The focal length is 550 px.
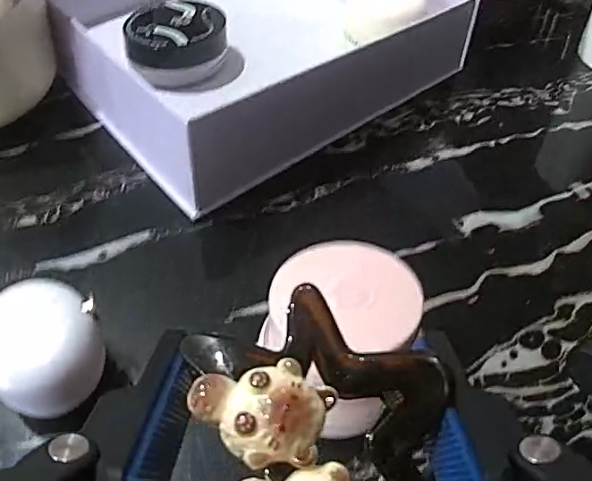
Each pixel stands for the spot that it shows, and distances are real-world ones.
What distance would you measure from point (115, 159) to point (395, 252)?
0.520 ft

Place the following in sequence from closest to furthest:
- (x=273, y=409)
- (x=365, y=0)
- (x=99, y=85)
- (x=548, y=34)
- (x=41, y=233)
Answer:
(x=273, y=409)
(x=41, y=233)
(x=99, y=85)
(x=365, y=0)
(x=548, y=34)

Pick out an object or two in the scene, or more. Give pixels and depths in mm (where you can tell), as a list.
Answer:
- black jar (175,37): 310 mm
- white round case (38,357): 175 mm
- open lilac box (286,71)
- black marble table (411,178): 292 mm
- dark brown star hair clip (376,382): 104 mm

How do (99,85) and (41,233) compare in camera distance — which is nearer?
(41,233)

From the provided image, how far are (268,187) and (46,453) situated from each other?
21.7cm

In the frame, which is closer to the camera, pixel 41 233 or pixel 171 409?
pixel 171 409

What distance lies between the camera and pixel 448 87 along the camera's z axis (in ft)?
1.150

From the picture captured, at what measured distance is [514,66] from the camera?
0.375 meters

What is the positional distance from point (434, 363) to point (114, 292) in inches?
6.71

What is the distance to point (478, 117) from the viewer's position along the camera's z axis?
0.331 meters

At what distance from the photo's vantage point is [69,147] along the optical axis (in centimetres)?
29.6

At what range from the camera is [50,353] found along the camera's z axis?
177 mm

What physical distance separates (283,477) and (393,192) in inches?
8.47

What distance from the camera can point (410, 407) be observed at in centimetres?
10.3

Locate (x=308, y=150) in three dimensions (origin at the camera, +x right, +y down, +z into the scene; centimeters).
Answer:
(0.7, -4.9, 29.7)

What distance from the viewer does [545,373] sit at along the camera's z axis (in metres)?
0.218

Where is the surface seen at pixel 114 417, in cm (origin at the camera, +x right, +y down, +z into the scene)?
(-3.1, 3.1, 8.9)

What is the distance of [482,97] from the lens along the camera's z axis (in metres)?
0.346
